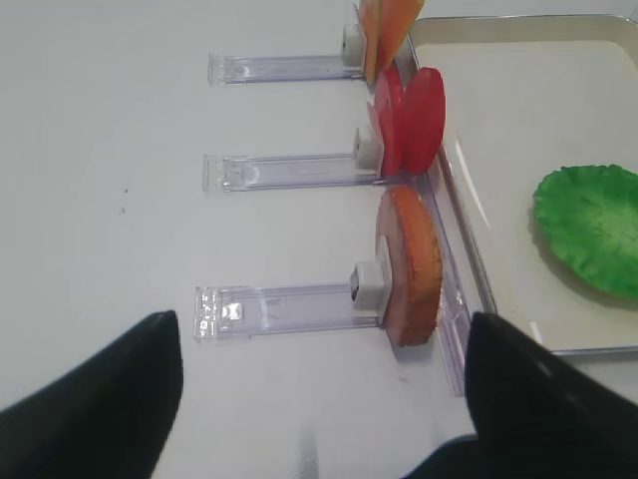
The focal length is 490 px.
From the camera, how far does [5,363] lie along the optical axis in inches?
12.22

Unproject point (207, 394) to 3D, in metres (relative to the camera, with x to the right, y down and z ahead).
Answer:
(-0.070, 0.110, 0.304)

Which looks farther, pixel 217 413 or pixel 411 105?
pixel 411 105

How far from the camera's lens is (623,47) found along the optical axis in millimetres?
521

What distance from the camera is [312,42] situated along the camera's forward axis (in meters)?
0.520

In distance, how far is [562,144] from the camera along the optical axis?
1.442 feet

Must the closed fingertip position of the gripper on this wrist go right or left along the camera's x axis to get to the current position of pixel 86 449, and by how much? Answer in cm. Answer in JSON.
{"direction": "left", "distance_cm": 3.7}

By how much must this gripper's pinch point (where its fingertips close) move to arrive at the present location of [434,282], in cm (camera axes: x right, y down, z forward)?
(5.8, 0.6, 13.4)

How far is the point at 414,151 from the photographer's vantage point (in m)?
0.368

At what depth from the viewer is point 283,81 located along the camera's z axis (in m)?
0.483

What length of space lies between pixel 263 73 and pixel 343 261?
0.752 ft

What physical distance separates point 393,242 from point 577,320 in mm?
158

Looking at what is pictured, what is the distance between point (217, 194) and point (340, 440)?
0.681ft

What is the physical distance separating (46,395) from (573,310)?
0.349m

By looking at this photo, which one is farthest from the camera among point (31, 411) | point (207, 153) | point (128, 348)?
point (207, 153)

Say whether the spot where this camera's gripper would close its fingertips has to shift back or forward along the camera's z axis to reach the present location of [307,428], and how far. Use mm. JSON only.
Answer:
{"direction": "forward", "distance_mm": 173}

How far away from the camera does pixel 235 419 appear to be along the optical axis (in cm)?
29.6

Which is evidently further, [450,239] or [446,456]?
[450,239]

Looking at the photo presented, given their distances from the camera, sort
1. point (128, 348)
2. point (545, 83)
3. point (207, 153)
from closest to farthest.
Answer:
point (128, 348) < point (207, 153) < point (545, 83)

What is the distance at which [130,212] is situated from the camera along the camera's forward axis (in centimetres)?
38.3

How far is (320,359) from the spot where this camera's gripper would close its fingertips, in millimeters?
208

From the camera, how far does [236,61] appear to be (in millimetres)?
500

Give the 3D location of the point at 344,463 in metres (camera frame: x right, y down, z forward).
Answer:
(0.014, 0.142, 0.284)

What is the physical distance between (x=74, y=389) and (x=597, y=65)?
22.09 inches

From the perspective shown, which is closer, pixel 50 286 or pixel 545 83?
pixel 50 286

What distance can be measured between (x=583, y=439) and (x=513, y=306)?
0.970 ft

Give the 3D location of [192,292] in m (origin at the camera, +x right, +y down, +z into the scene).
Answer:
(-0.089, 0.053, 0.344)
